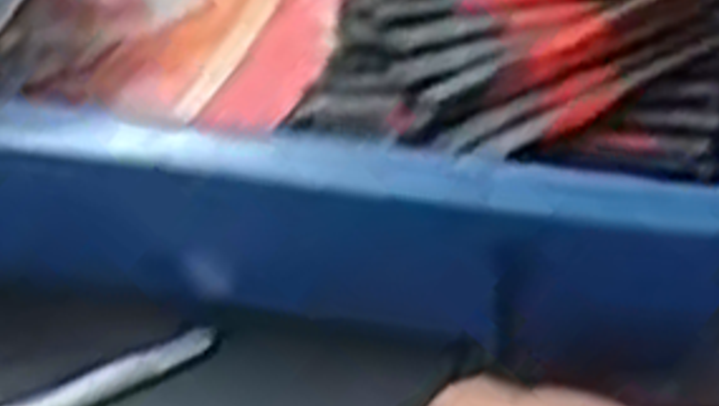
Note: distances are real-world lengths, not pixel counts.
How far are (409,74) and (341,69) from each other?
0.057ft

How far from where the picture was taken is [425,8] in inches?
19.16

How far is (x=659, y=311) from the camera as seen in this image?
1.505 feet

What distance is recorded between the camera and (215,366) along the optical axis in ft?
1.651

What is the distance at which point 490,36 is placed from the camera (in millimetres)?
484

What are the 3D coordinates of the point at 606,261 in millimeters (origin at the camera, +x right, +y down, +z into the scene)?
(59, 14, 448)

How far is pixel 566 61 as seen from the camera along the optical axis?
1.600 feet

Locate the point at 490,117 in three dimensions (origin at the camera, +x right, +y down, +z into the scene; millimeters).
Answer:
(33, -21, 471)

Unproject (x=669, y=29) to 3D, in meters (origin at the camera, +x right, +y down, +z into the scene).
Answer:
(0.083, -0.047, 0.508)

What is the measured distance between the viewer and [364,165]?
1.456ft

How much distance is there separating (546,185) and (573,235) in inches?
0.55

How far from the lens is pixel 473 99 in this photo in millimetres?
472

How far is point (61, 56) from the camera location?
588 millimetres

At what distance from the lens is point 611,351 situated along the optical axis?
47.1 centimetres

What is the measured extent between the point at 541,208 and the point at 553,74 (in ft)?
0.197
